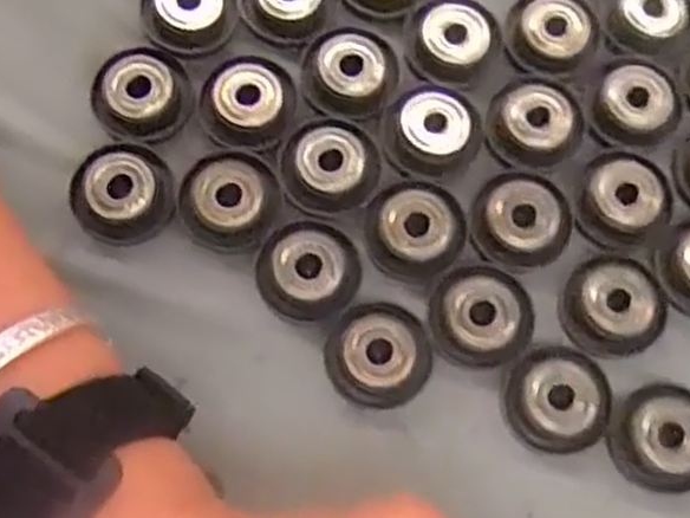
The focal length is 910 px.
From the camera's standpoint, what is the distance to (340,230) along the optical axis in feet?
0.945

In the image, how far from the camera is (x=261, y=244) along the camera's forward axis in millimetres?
285

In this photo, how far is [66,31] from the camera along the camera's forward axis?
30.4 centimetres

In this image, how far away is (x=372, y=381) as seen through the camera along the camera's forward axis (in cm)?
27.2

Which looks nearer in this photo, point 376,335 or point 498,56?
point 376,335

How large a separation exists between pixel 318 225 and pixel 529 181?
0.069 metres

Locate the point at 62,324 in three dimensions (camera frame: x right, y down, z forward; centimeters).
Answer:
(-7.3, 1.7, 23.2)

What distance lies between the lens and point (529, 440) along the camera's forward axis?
0.908ft

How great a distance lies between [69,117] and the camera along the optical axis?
0.970ft

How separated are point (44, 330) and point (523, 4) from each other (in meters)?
0.193

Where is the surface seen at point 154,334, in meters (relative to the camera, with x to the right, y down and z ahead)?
(-0.058, 0.023, 0.277)

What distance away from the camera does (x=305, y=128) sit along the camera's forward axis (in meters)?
0.298

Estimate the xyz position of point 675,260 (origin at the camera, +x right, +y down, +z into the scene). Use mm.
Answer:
(104, 1, 288)

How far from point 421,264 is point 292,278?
4.1 centimetres

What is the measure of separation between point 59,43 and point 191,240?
0.083m

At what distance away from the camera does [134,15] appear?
1.010 feet

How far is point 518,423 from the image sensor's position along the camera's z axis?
276 mm

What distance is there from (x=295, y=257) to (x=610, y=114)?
0.115 metres

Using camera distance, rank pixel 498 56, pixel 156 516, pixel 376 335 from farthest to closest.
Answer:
1. pixel 498 56
2. pixel 376 335
3. pixel 156 516

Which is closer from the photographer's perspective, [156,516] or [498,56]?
[156,516]

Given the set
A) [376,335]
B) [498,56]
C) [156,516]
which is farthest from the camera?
[498,56]

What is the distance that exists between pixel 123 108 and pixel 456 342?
13.1 cm

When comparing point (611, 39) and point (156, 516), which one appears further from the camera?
point (611, 39)
